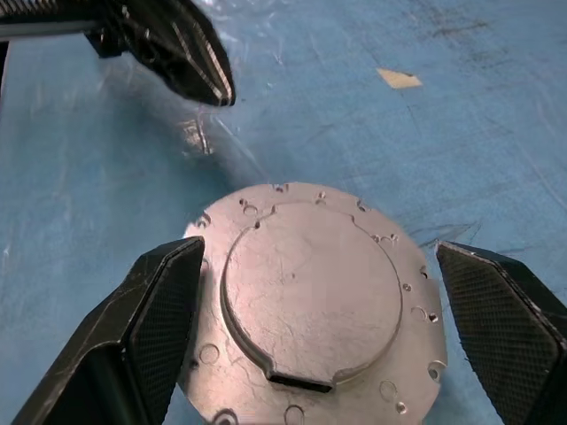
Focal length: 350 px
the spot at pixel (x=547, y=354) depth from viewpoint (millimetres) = 61
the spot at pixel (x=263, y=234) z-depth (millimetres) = 102
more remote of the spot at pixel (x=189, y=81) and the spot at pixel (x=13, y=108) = spot at pixel (x=13, y=108)
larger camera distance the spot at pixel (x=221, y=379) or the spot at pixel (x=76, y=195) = spot at pixel (x=76, y=195)
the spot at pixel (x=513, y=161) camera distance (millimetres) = 217
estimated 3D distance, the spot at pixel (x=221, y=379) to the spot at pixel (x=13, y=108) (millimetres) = 269
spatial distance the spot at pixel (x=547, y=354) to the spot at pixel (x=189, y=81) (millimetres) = 126
